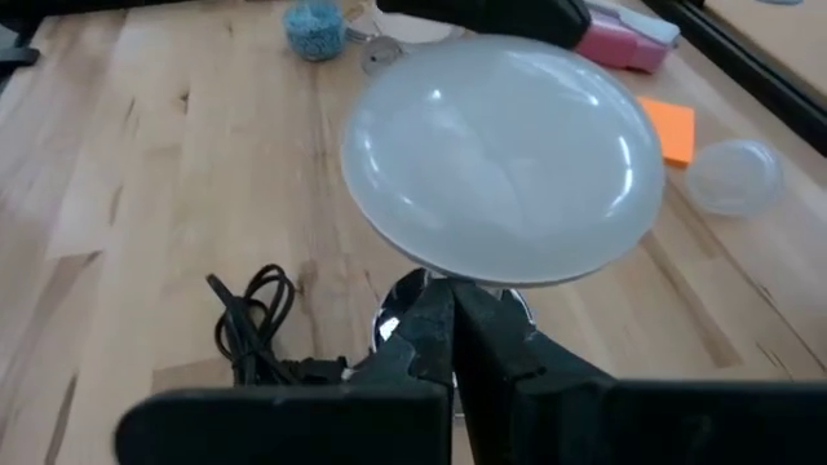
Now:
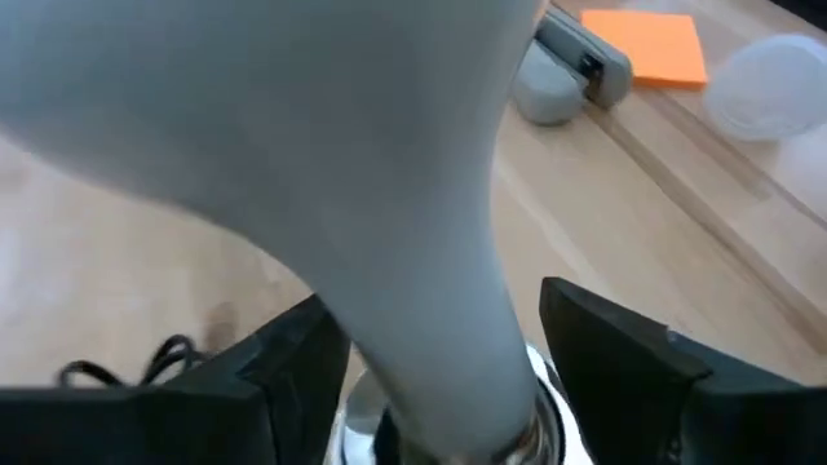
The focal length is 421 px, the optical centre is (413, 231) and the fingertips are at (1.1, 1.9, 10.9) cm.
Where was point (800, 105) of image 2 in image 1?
[747, 194]
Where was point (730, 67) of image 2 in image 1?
[705, 157]
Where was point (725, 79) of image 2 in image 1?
[701, 165]
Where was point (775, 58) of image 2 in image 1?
[734, 157]
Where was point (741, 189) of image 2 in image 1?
[696, 247]
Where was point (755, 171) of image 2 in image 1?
[711, 236]
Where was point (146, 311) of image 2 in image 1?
[259, 256]
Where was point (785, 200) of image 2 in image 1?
[727, 261]
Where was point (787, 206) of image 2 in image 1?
[728, 265]
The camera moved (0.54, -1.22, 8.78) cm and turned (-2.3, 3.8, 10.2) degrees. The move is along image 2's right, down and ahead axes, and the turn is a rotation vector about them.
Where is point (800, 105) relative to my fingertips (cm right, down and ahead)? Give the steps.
Same point in image 1: (747, 194)
Lens distortion: small
With the camera's turn undone = (747, 194) rotated by (2.3, -3.8, -10.2) degrees = (693, 125)
Parallax in x = 693 - 800 = -107 px
Pixels from centre = 693 - 413 = 280 px
Depth = (focal length · move right - pixels from centre · move ahead) / parallax = (421 · 0.54 - 280 · 8.78) / (-107) = (227.34 - 2458.4) / (-107) = -2231.06 / (-107) = 20.9 cm
Right of the camera ≈ 19.4 cm
Down from the camera ≈ -6.3 cm
Offset = (right, down, depth) - fingertips = (19.4, -6.3, 20.9) - (1.1, 1.9, 10.9) = (18.3, -8.2, 10.0) cm
Between the fingers? no
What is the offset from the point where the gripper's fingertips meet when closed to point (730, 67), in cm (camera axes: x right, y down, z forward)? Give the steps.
Same point in image 1: (705, 157)
Lens distortion: small
With the camera's turn undone = (705, 157) rotated by (2.3, -3.8, -10.2) degrees = (650, 96)
Parallax in x = 650 - 730 = -80 px
Pixels from centre = 650 - 413 = 237 px
Depth = (focal length · move right - pixels from centre · move ahead) / parallax = (421 · 0.54 - 237 · 8.78) / (-80) = (227.34 - 2080.86) / (-80) = -1853.52 / (-80) = 23.2 cm
Right of the camera ≈ 17.7 cm
Down from the camera ≈ -9.1 cm
Offset = (right, down, depth) - fingertips = (17.7, -9.1, 23.2) - (1.1, 1.9, 10.9) = (16.6, -11.0, 12.3) cm
Between the fingers? no
